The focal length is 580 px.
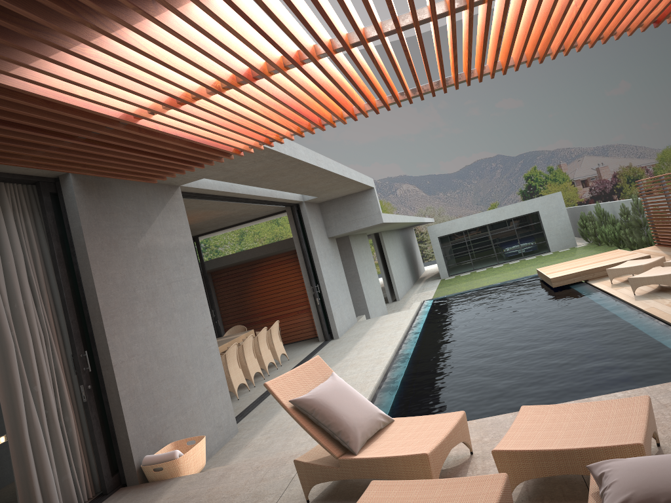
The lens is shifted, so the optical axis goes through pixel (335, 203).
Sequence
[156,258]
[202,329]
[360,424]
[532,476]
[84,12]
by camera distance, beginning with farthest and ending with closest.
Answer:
[202,329] > [156,258] > [360,424] > [532,476] > [84,12]

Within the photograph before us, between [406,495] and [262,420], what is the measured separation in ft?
16.5

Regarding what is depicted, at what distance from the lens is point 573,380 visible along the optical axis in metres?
5.98

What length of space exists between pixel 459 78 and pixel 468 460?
3247 millimetres

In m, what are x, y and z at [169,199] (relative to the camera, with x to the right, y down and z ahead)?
(-2.09, -0.04, 7.30)

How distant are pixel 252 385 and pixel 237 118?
6.78 meters

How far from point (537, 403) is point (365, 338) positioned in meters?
6.86

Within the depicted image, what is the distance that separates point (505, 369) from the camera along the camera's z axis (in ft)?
23.2

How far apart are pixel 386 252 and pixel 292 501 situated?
20506 millimetres

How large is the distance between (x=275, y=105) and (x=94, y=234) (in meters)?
2.40

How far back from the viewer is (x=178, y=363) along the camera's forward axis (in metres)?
6.47

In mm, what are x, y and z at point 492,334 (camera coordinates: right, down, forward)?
(2525, 2116, 9318)

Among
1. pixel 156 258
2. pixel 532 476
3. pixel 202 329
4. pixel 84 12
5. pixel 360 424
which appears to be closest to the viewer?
pixel 84 12

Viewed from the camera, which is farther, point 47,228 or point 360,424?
point 47,228

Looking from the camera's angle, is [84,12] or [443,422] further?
[443,422]

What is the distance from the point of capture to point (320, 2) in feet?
9.45

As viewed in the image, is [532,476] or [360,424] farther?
[360,424]

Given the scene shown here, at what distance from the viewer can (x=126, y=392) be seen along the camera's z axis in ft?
17.9

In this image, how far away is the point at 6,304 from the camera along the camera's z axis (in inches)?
192

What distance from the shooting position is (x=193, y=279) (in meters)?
7.33

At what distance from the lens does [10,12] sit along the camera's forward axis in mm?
2339

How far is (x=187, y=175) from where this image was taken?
712 cm

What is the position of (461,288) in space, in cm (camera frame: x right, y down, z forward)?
(496, 336, 2276)
